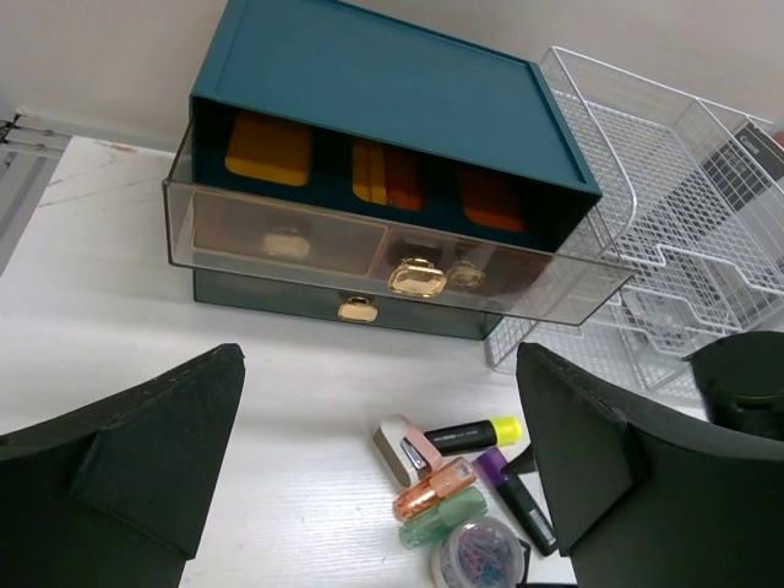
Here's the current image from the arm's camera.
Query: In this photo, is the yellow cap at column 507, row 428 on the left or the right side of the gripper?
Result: right
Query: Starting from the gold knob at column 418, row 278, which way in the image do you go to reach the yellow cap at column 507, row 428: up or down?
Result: down
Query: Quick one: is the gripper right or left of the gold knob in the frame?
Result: left
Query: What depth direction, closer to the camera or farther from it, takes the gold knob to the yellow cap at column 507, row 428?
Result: farther
